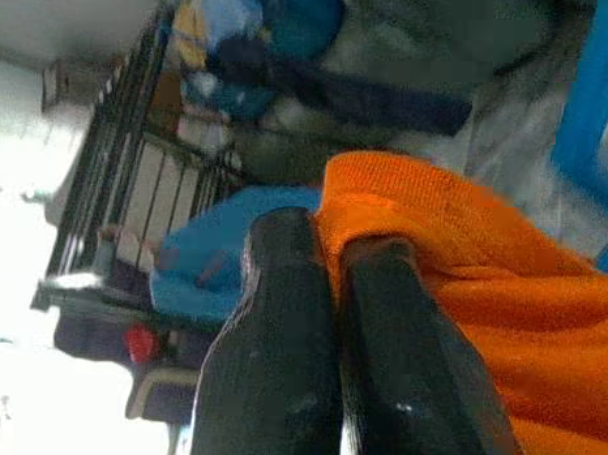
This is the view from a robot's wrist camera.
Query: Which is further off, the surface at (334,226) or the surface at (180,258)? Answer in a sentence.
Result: I'd go with the surface at (180,258).
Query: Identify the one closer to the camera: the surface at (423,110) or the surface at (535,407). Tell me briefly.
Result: The surface at (535,407), by the look of it.
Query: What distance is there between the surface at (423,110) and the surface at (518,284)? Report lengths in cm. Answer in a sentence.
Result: My estimate is 78.9 cm.
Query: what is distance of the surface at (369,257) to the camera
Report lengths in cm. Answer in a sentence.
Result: The surface at (369,257) sits about 7.8 cm away.
